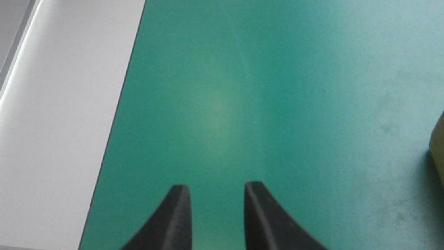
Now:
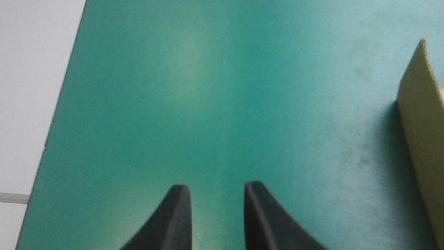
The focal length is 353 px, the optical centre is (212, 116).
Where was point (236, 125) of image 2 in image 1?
[269, 182]
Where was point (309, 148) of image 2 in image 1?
[344, 205]
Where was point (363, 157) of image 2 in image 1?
[400, 214]
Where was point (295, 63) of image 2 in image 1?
[323, 121]
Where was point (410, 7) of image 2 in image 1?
[430, 66]
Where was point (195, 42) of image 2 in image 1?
[225, 104]
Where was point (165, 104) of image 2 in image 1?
[199, 164]
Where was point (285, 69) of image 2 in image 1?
[313, 127]
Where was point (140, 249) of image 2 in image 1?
on the gripper
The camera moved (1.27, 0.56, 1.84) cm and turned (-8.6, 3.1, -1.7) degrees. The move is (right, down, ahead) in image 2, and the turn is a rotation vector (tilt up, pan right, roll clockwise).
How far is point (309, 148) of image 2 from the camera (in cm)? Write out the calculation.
Same point in image 1: (344, 205)
Lens distortion: small
With the camera's turn undone = (344, 205) rotated by (8.6, -3.1, 1.7) degrees = (318, 153)
Disparity in x = 318 - 309 = 9 px, too small to triangulate
Depth ~ 31.4 cm
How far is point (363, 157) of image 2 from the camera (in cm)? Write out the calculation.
Same point in image 1: (400, 214)
Lens distortion: small
With the camera's turn undone = (400, 214) rotated by (8.6, -3.1, 1.7) degrees = (369, 162)
Disparity in x = 369 - 363 = 6 px, too small to triangulate
Depth ~ 30.0 cm
